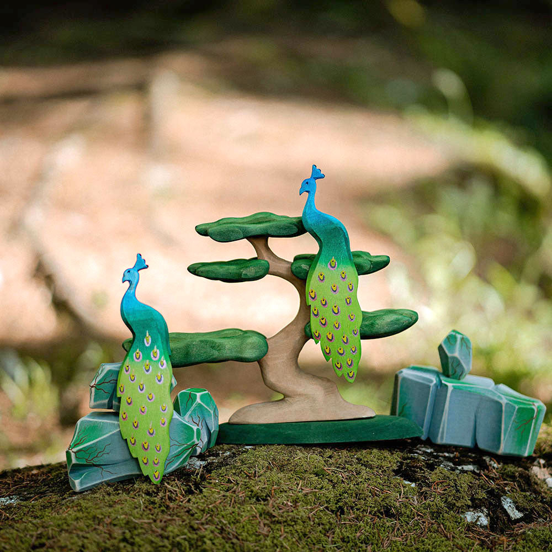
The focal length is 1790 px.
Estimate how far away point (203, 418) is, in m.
1.523
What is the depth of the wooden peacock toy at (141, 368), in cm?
146.9
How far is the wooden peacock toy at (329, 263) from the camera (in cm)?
151.5
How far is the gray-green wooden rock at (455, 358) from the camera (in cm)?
157.9
